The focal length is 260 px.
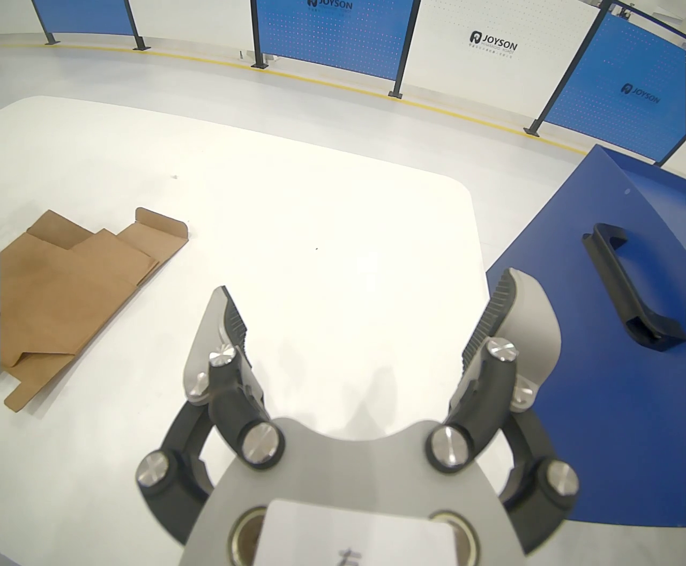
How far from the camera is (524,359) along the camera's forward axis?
0.087 meters

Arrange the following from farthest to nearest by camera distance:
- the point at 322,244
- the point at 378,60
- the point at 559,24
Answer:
the point at 378,60 > the point at 559,24 > the point at 322,244

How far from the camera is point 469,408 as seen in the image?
0.066 meters

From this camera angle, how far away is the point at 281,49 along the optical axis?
2.513 metres

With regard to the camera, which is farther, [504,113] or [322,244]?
[504,113]

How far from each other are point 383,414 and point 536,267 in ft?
0.999

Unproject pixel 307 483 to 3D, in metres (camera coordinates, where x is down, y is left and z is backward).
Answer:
(0.043, 0.009, -0.052)

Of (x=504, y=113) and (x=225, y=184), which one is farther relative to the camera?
(x=504, y=113)

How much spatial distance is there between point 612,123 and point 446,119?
1.522 metres

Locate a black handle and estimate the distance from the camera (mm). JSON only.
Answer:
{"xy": [627, 279], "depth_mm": 235}

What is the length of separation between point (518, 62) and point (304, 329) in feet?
10.021

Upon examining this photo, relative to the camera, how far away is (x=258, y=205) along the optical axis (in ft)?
1.217

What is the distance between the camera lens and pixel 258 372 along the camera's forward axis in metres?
0.236

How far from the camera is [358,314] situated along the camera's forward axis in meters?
0.289

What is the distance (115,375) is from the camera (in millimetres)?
212

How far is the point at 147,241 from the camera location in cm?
30.1

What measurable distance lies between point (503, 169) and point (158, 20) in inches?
153.20

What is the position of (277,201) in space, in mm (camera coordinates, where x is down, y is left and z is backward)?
(-111, 108, -383)

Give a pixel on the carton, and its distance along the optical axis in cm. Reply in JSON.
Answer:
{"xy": [75, 274], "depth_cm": 24.4}
